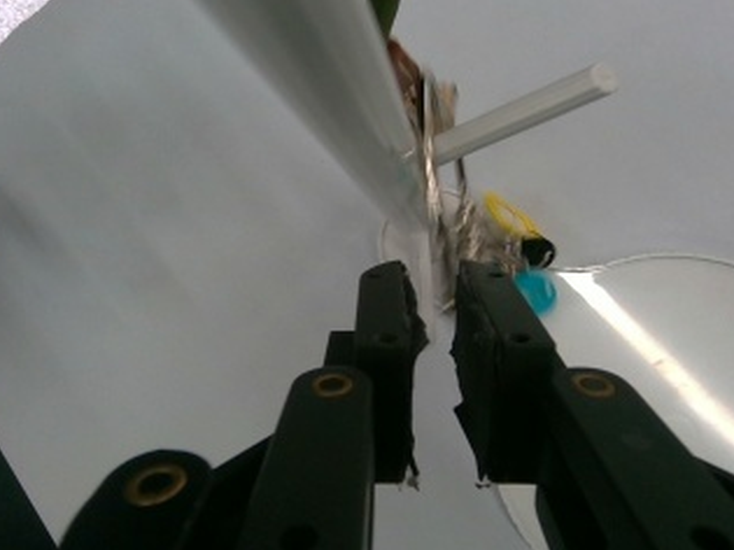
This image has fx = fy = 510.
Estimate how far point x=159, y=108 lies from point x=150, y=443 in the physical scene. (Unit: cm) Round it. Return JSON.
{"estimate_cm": 20}
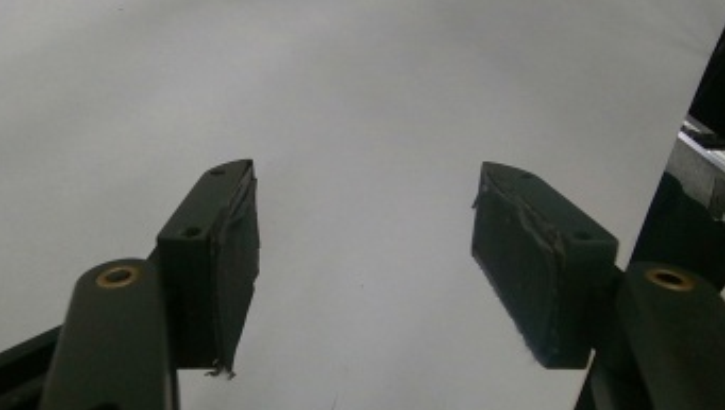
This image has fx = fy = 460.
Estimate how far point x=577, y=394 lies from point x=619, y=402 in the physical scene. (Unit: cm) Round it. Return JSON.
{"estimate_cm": 15}
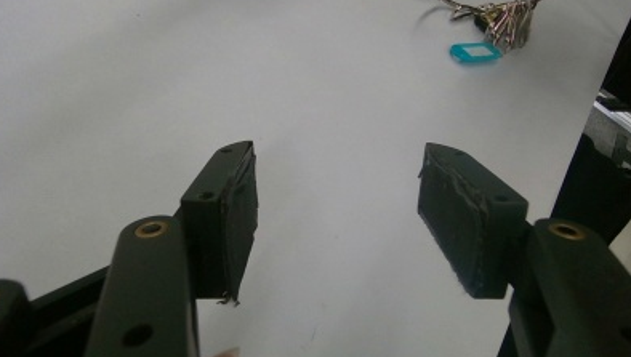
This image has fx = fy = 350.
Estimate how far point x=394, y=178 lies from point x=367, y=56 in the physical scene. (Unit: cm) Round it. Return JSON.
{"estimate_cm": 9}
